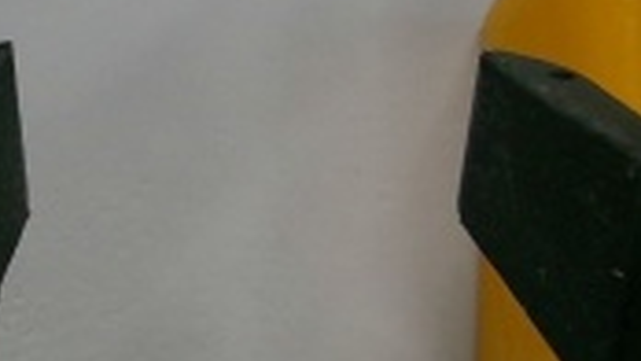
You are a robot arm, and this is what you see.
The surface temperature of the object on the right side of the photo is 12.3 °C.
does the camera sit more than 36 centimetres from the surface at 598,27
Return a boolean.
False
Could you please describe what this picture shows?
Two dark gripper fingers sit at the left and right edges in front of a plain, pale grey background, with a smooth yellow-orange object partly visible behind the right one.
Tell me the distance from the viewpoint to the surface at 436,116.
About 22.0 centimetres.
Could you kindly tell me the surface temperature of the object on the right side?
Its surface temperature is 12.3 °C.
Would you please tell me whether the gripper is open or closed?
It is open.
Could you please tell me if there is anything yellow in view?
Yes, there is something yellow in view.
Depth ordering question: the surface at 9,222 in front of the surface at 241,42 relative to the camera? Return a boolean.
True
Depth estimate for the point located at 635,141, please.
I'd say 8.7 centimetres.
